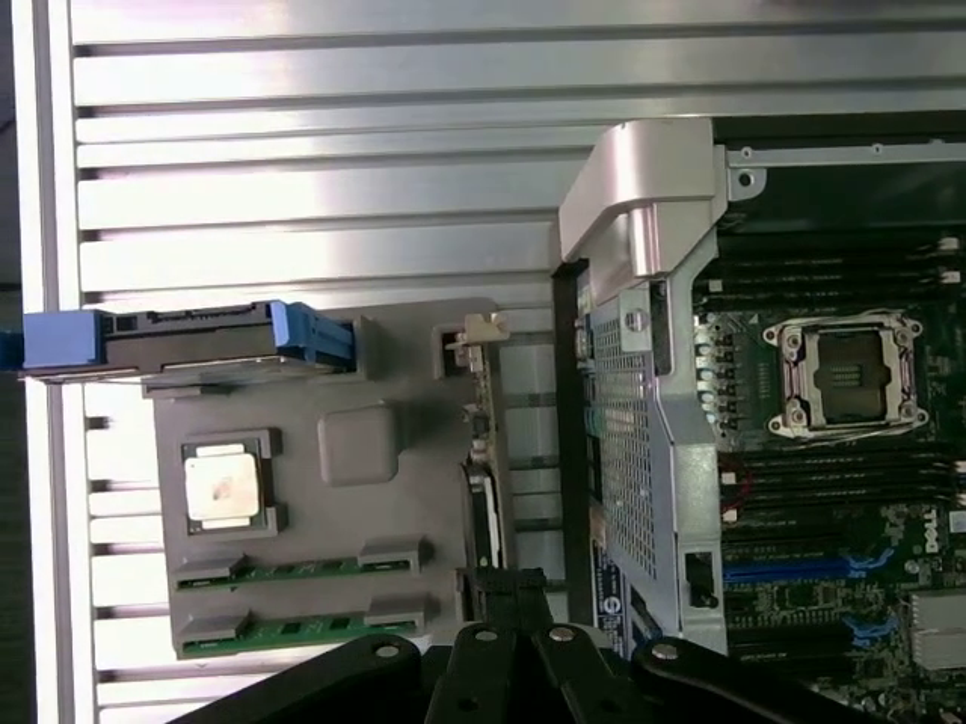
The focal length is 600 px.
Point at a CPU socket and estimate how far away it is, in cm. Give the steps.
Position in the image: (847, 365)
Endpoints: (782, 380), (913, 371)
Size in pixels = √((913 − 782)² + (380 − 371)²) = 131 px
Physical size ≈ 8.4 cm
Distance = focal length × physical size ÷ size in pixels = 600 × 8.4 ÷ 131 = 38.5 cm
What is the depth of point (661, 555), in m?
0.23
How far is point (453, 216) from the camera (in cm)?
38.3
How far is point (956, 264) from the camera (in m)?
0.36
